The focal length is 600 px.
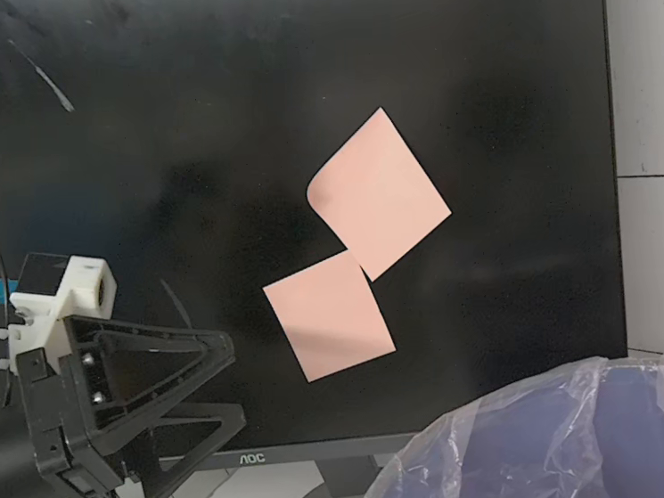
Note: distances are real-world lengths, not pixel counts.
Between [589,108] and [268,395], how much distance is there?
0.313 meters

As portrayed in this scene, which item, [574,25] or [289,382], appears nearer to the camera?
[574,25]

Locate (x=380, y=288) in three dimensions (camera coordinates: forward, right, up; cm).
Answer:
(43.0, 3.6, -2.8)

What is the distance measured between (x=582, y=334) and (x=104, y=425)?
0.994 feet

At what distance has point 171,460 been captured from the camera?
1.110 ft

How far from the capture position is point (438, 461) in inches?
11.97

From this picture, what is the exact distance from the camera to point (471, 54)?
36.9cm

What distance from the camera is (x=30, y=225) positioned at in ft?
1.646

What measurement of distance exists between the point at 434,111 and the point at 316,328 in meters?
0.171

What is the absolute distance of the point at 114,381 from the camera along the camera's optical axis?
1.044ft

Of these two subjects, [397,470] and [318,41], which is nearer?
[397,470]

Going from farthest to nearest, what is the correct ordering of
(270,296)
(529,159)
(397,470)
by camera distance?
(270,296) → (529,159) → (397,470)

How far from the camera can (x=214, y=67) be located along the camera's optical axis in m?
0.417

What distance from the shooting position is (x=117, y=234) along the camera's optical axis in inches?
18.93

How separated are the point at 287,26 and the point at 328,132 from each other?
0.202 ft

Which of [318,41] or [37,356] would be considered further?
[318,41]

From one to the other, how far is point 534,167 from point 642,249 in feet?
0.571

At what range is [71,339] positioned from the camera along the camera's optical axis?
32.3 centimetres

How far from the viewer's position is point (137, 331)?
33.6 centimetres

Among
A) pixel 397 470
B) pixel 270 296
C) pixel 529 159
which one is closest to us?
pixel 397 470

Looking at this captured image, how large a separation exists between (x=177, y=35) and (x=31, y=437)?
0.809 ft

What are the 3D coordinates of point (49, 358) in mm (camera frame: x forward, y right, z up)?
(313, -138, -53)

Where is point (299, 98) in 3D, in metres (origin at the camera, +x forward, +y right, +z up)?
(0.407, -0.017, 0.086)
